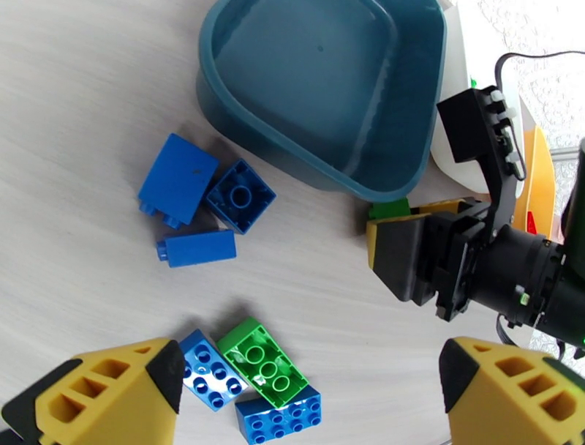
Swinging the camera to the left, is the blue brick located at (175, 184) lost from view later or earlier than the middle of the current shot? Later.
Hand placement for shoving the blue brick located at (175, 184) toward the gripper: right or left side of it, from the camera's view? Left.
